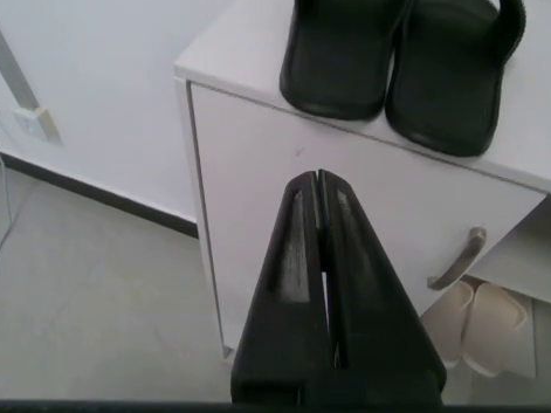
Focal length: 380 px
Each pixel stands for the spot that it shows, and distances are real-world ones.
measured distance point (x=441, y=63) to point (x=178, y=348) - 94.6 centimeters
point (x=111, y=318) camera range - 104.4 centimeters
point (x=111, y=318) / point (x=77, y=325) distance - 8.5 centimeters
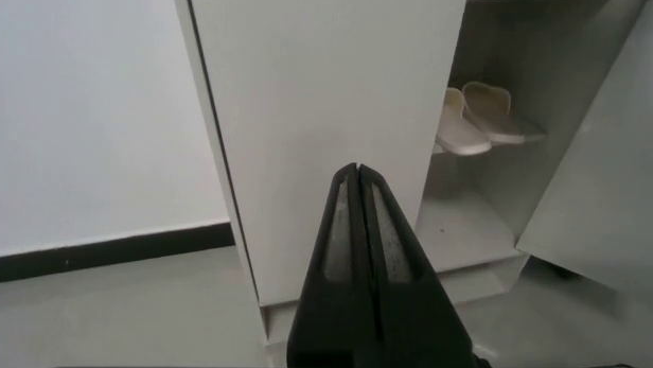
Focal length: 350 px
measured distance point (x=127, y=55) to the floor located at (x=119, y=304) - 54.5 centimeters
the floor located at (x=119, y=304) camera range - 78.6 centimeters
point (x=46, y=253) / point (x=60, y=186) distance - 20.7 centimeters
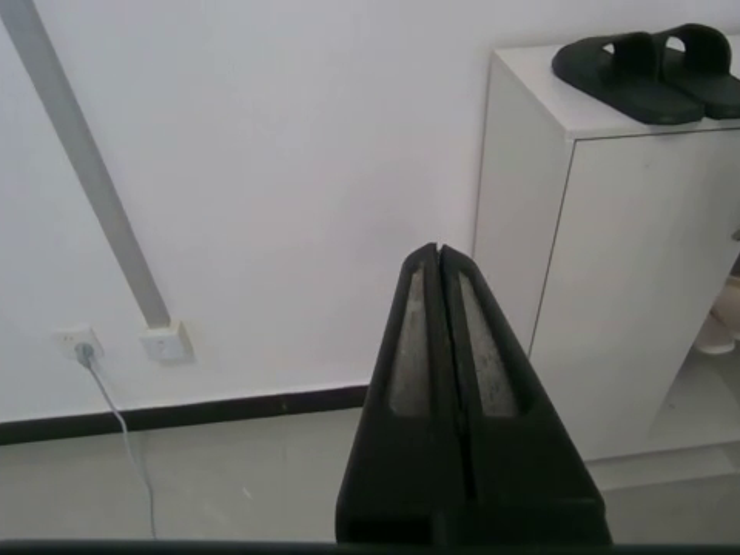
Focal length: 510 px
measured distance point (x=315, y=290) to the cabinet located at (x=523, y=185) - 50.3 centimeters
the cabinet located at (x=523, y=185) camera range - 67.6 centimeters
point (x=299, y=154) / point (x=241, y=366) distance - 53.6 centimeters
